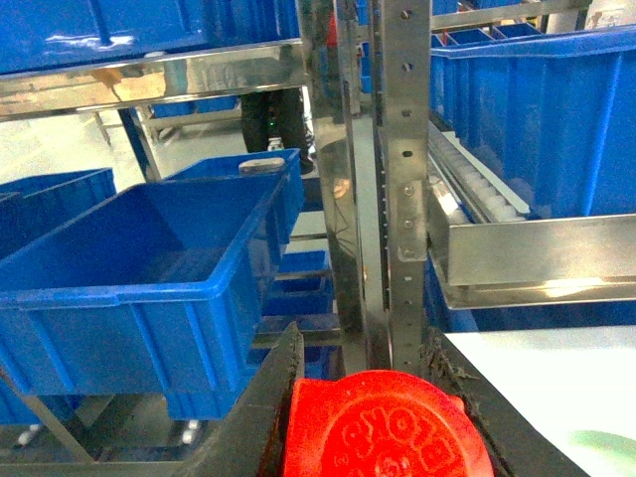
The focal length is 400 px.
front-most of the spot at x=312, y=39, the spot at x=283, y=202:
spot at x=312, y=39
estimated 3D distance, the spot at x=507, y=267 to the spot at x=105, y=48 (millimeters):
513
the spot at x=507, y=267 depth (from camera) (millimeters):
432
